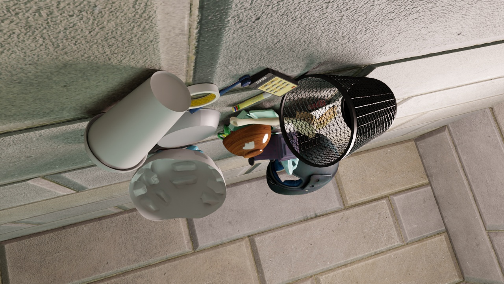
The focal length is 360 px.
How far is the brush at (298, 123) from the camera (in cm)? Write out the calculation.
Edge pixels: (230, 117), (315, 131)
Actual size parallel to the image plane ~ 23.0 cm
Apparent size = sqrt((315 - 230)**2 + (131 - 117)**2) = 86 px
Distance = focal length * actual size / apparent size = 360 * 23.0 / 86 = 96.3 cm
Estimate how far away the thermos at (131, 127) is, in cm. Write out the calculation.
Edge pixels: (91, 160), (187, 88)
Actual size parallel to the image plane ~ 22.5 cm
Apparent size = sqrt((187 - 91)**2 + (160 - 88)**2) = 120 px
Distance = focal length * actual size / apparent size = 360 * 22.5 / 120 = 67.5 cm
